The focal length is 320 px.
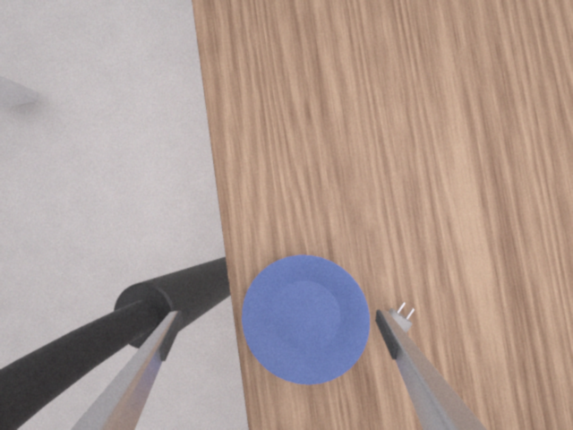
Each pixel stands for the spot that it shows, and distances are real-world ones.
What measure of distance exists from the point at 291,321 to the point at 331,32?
1.266ft

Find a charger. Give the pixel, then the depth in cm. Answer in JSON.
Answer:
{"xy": [400, 318], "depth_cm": 38.5}

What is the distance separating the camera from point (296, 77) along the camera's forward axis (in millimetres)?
436

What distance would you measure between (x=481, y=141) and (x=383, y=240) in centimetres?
17.1

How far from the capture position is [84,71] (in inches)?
50.47

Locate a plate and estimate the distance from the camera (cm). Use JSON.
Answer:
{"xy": [305, 319], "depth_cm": 42.1}

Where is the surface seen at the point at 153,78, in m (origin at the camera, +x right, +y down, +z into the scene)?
(-0.510, -0.524, 1.240)

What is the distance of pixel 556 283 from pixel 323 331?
284mm

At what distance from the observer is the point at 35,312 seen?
1.280 meters

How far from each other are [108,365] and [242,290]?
43.70 inches

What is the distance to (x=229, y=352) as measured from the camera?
1.168 meters

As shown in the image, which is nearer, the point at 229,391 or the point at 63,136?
the point at 229,391

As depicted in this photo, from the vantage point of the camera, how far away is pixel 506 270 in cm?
39.3

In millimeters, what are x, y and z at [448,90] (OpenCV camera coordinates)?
(206, -157, 409)

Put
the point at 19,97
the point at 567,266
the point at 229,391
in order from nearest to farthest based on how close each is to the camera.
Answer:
1. the point at 567,266
2. the point at 229,391
3. the point at 19,97

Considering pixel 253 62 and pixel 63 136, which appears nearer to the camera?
pixel 253 62

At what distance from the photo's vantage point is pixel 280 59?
17.31 inches

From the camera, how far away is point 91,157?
4.155 ft

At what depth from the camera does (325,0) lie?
0.434m
